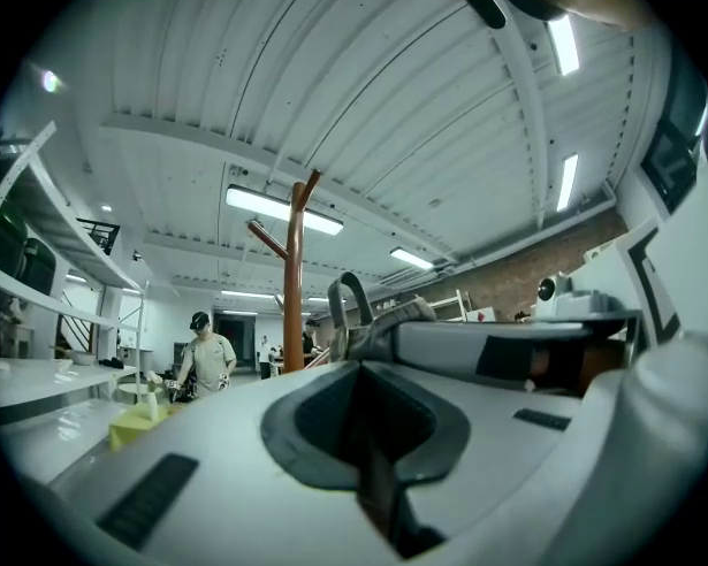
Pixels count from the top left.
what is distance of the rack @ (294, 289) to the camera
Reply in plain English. The range from the camera to the rack @ (294, 289) is 0.28 meters.
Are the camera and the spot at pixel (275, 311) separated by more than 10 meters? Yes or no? no
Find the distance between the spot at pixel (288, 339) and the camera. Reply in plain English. Relative to the camera, the spot at pixel (288, 339) sits at a depth of 0.26 meters.
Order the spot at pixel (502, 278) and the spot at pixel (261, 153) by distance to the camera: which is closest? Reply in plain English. In the depth comparison of the spot at pixel (502, 278) and the spot at pixel (261, 153), the closer one is the spot at pixel (261, 153).
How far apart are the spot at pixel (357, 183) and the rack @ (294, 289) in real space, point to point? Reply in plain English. The distance from the spot at pixel (357, 183) to the rack @ (294, 289) is 1.77 meters.
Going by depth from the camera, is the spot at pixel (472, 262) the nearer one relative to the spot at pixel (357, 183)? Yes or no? no
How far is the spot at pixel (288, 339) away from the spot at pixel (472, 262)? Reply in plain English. distance from the spot at pixel (288, 339) to the spot at pixel (472, 262) is roughly 3.91 meters
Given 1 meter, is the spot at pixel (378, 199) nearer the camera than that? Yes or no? no
